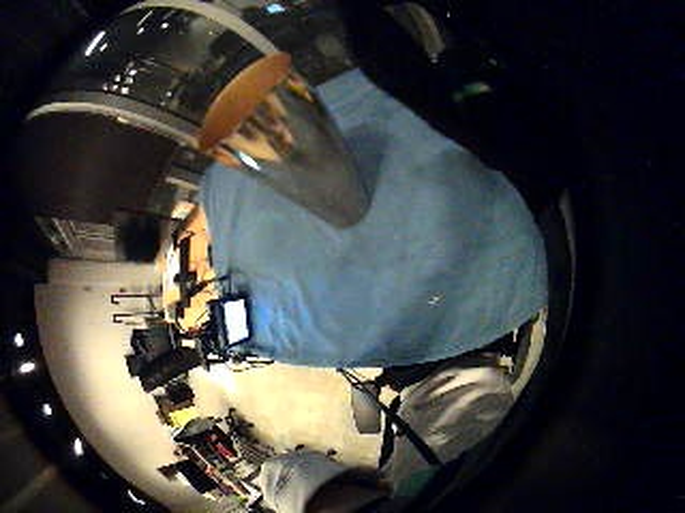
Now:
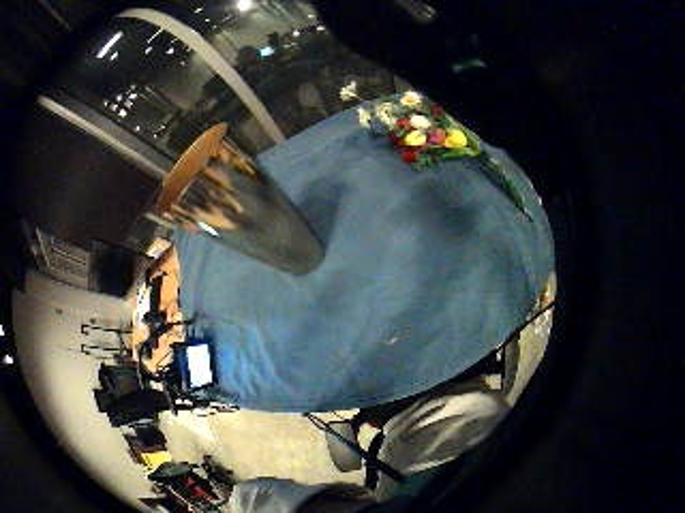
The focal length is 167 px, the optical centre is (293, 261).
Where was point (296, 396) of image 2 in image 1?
[334, 350]
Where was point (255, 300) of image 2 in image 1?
[293, 253]
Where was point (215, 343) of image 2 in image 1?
[251, 298]
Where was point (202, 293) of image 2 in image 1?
[236, 248]
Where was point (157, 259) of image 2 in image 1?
[183, 221]
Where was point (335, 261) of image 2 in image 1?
[379, 214]
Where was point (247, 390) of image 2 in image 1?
[283, 344]
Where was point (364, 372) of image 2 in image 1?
[402, 332]
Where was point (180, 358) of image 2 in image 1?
[217, 313]
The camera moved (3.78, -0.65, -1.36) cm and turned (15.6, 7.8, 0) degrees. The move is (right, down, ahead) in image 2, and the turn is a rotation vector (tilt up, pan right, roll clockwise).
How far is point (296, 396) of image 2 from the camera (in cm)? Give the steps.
Match in image 1: (334, 350)
Lens distortion: too large to triangulate
Depth ≈ 29.2 cm
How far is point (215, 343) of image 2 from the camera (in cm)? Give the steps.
Match in image 1: (251, 298)
Lens distortion: too large to triangulate
Depth ≈ 40.4 cm
